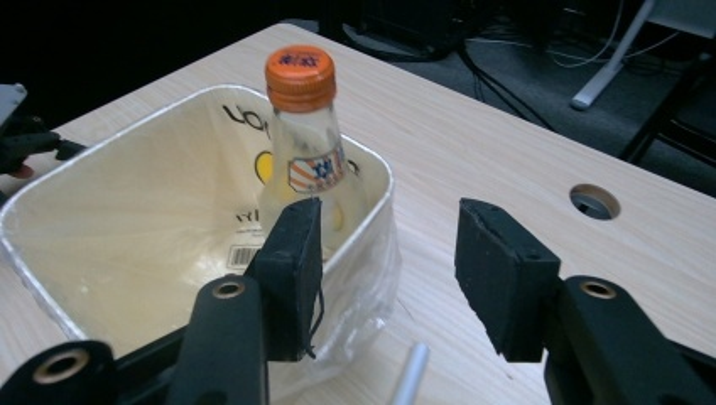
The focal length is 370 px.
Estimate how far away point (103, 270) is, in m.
0.21
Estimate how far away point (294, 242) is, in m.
0.08
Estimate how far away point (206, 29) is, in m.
1.25
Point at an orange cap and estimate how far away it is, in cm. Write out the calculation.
Pixel: (299, 64)
Edges: (267, 79), (335, 79)
Apparent size = 335 − 267 = 68 px
Real size ≈ 2.6 cm
Depth = focal length × real size / apparent size = 370 × 2.6 / 68 = 14.1 cm
